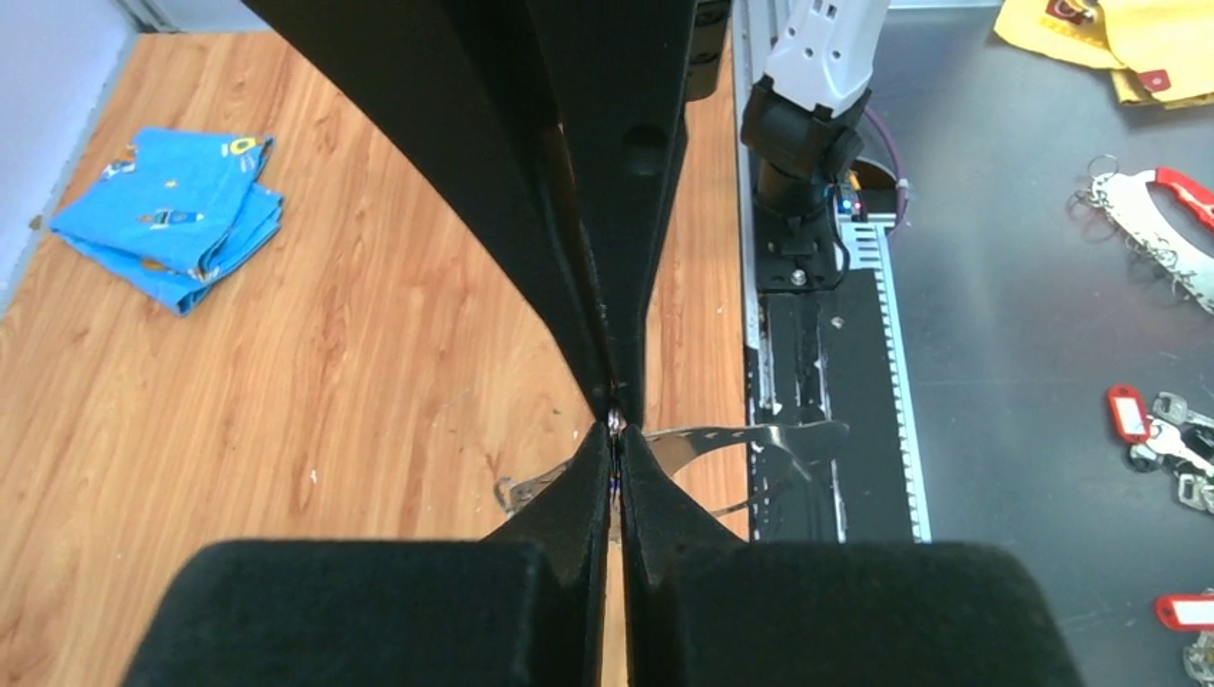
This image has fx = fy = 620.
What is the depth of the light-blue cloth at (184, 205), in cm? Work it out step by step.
Actual span ≈ 19.0 cm
Endpoints: (116, 273), (254, 136)
Span in the image = √((254 - 116)² + (273 - 136)²) = 194 px
Distance = focal length · actual span / span in the image = 620 · 19.0 / 194 = 60.7 cm
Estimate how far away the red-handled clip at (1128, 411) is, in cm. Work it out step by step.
Actual span ≈ 4.7 cm
Endpoints: (1121, 385), (1137, 443)
Span in the image = √((1137 - 1121)² + (443 - 385)²) = 60 px
Distance = focal length · actual span / span in the image = 620 · 4.7 / 60 = 48.6 cm
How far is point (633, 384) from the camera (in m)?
0.14
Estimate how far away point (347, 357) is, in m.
0.55
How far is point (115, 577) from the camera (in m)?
0.48
